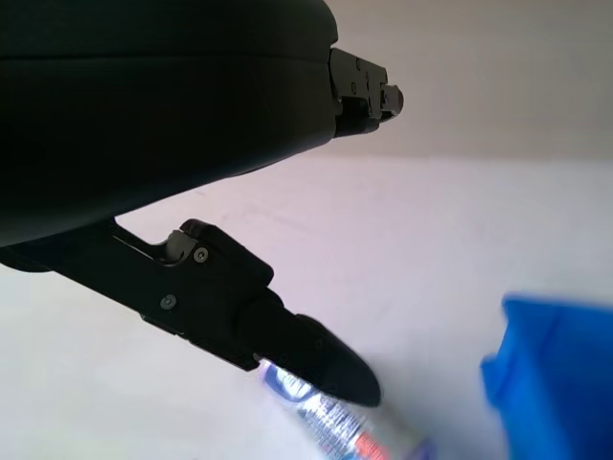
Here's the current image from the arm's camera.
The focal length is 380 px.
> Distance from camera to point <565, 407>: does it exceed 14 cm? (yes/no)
yes
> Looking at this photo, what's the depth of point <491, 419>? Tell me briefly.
The depth is 24.2 cm.
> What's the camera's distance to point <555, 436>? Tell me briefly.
I'd say 19.3 cm.
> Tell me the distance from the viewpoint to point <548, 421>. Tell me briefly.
Around 19.7 cm.
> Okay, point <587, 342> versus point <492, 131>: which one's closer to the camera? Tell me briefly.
It's point <587, 342>.
